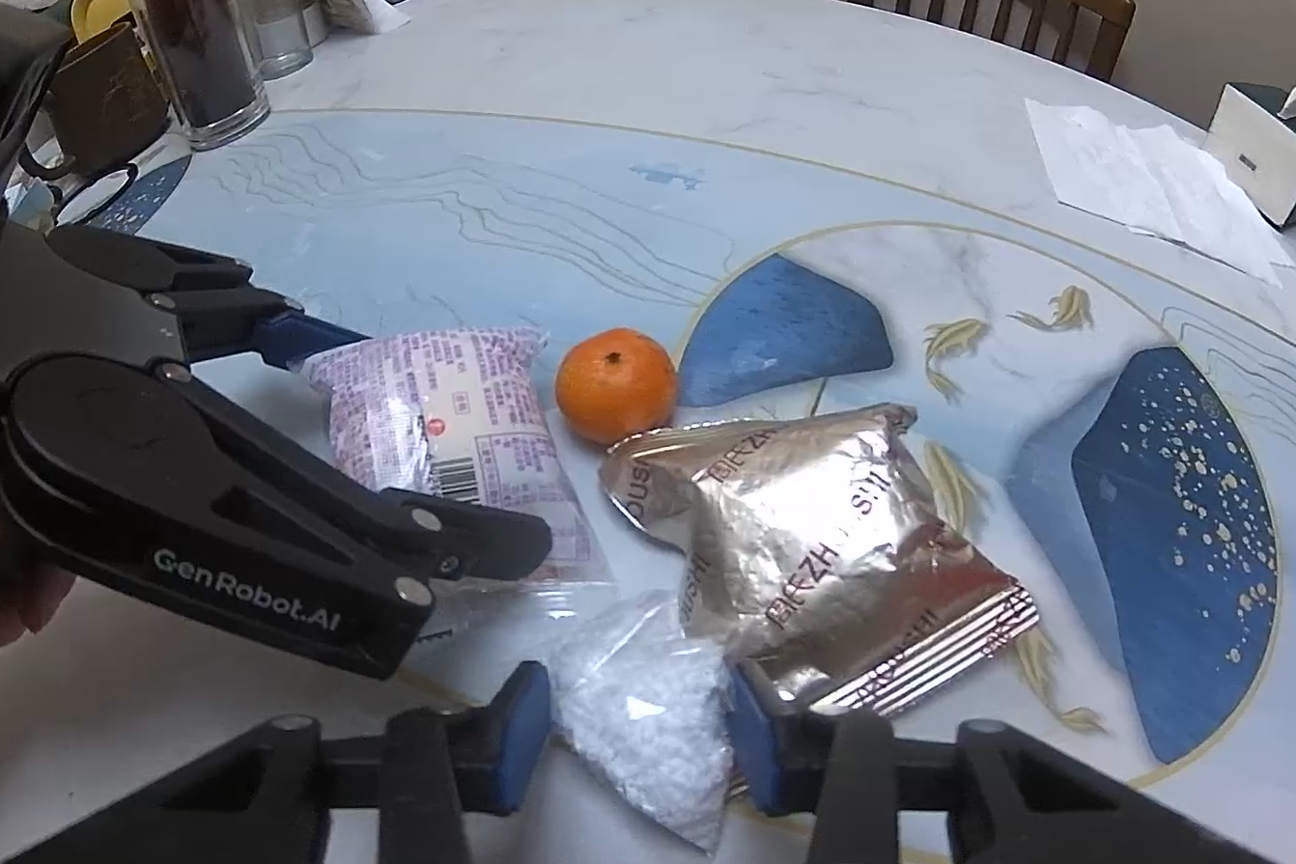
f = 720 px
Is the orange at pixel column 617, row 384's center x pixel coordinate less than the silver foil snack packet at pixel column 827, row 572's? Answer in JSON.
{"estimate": "yes"}
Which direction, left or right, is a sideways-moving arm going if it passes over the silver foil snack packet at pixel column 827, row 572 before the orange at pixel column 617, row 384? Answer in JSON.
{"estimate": "left"}
